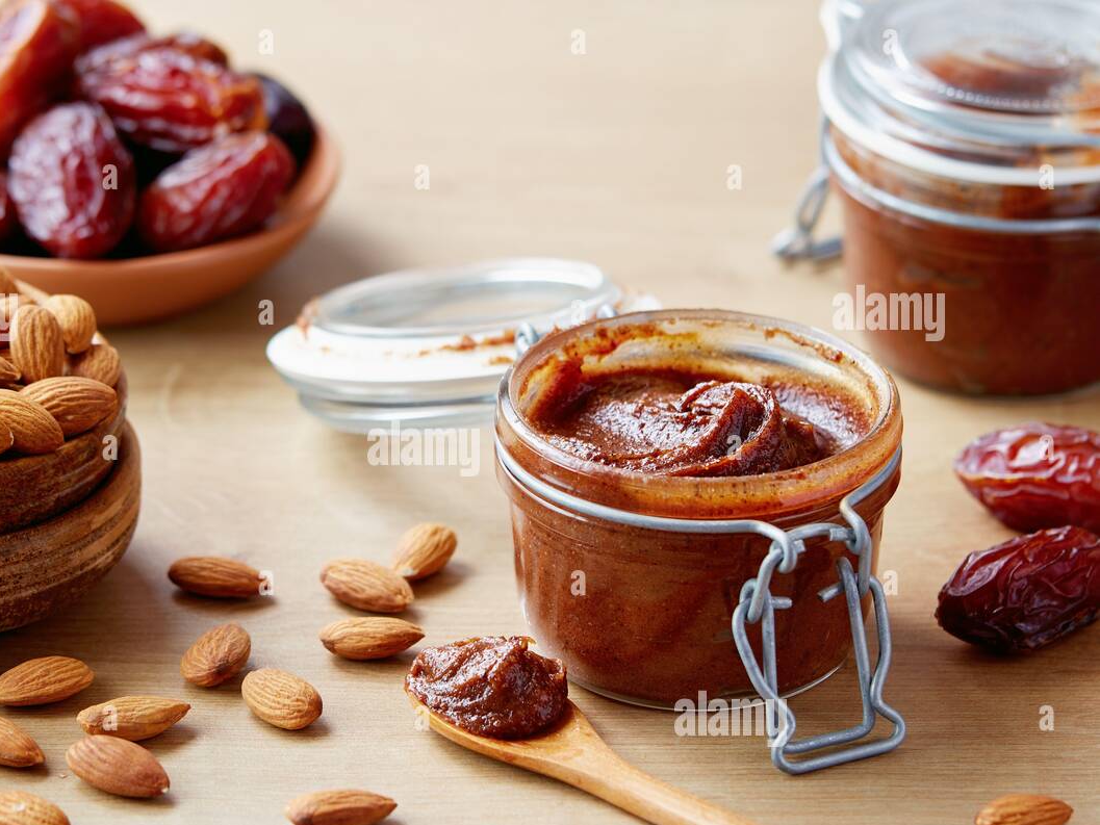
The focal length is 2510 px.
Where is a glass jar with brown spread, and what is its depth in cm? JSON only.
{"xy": [692, 498], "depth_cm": 49.6}
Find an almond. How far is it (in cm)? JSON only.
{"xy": [337, 810], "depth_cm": 49.3}
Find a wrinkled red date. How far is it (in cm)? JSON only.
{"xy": [170, 91], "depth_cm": 68.0}
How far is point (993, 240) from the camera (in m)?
0.616
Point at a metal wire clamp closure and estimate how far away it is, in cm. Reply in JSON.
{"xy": [767, 609], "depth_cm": 49.5}
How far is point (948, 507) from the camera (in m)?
0.605
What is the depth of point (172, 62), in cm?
68.6
